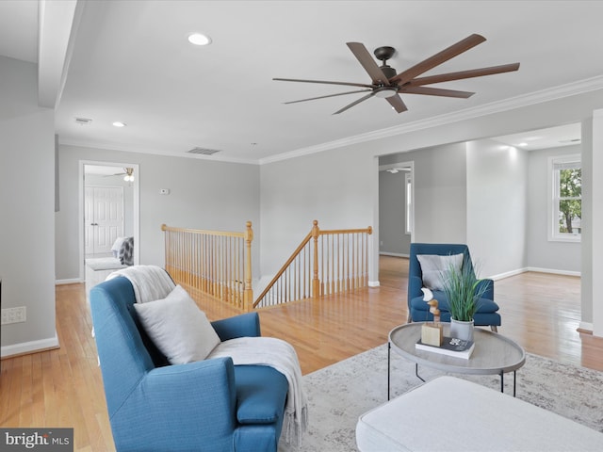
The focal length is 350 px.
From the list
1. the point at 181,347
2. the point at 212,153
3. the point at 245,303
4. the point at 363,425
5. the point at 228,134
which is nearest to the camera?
the point at 363,425

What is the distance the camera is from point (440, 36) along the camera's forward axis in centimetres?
258

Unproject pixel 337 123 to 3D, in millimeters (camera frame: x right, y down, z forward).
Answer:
(527, -1484, 5027)

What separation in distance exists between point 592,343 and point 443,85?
9.50ft

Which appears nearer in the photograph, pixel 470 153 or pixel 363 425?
pixel 363 425

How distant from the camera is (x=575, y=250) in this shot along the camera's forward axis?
264 inches

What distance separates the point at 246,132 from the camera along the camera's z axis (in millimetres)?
5492

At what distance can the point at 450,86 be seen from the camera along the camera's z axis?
12.0 ft

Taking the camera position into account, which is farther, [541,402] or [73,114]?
[73,114]

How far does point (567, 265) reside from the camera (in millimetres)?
6809

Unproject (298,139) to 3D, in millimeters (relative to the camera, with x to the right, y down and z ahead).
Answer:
(-58, -1521, 6109)

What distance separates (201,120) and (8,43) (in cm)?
231

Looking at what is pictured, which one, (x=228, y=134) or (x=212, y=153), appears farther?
(x=212, y=153)

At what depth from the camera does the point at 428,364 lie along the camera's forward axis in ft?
6.02

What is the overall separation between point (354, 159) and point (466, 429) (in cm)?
521

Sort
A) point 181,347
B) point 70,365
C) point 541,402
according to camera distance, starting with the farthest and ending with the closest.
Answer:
point 70,365
point 541,402
point 181,347

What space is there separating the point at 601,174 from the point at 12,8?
5.04 metres

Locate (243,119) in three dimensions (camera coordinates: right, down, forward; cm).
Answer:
(-79, -146, 474)

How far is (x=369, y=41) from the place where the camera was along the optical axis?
266 cm

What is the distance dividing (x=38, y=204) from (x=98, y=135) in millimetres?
3190

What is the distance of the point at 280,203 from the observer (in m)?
7.77

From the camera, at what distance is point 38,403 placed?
2170 mm

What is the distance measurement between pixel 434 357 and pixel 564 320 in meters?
3.09
